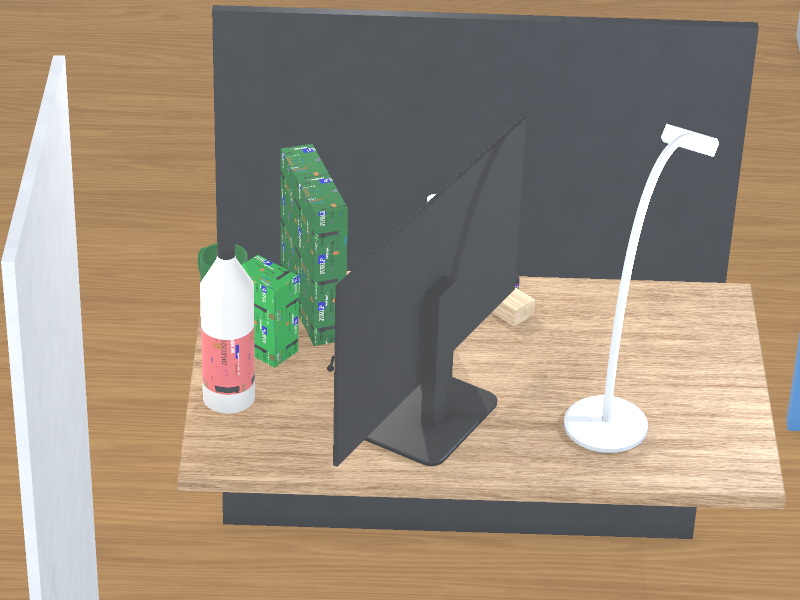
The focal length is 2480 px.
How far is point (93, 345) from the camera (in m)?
5.799
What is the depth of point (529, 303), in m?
4.368
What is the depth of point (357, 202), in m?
4.806
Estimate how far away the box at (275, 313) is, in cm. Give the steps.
True size ≈ 17.9 cm
Opposite edges: (268, 260), (283, 361)
Size in pixels = √((283 − 268)² + (361 − 260)²) = 102 px
Depth = focal length × true size / size in pixels = 2480 × 17.9 / 102 = 435.2 cm
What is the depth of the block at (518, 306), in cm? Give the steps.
True size ≈ 5.9 cm
Opposite edges: (506, 320), (529, 296)
Size in pixels = √((529 − 506)² + (320 − 296)²) = 33 px
Depth = focal length × true size / size in pixels = 2480 × 5.9 / 33 = 443.4 cm
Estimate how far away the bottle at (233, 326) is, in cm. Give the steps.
True size ≈ 8.5 cm
Opposite edges: (201, 327), (253, 326)
Size in pixels = √((253 − 201)² + (327 − 326)²) = 52 px
Depth = focal length × true size / size in pixels = 2480 × 8.5 / 52 = 405.4 cm
